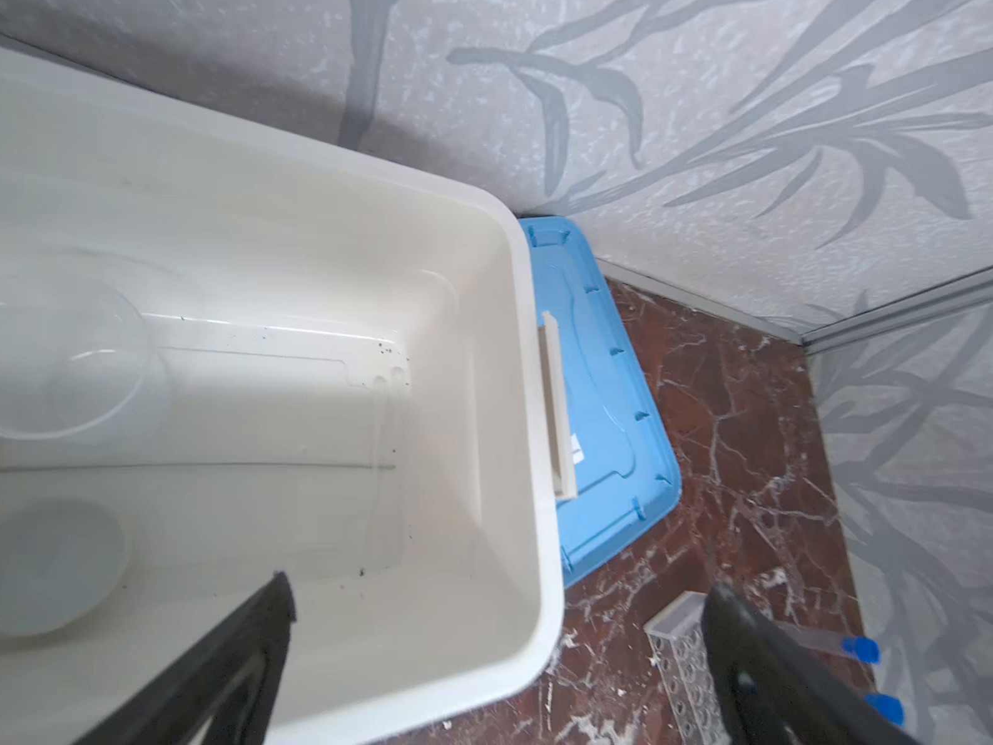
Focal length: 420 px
After flipping this image so left swaps with right, is the white bin located at <324, 277> on the right or left?
Right

Poking the small white round dish located at <53, 558> so it moves toward the image's vertical centre line: right or left side?
Left

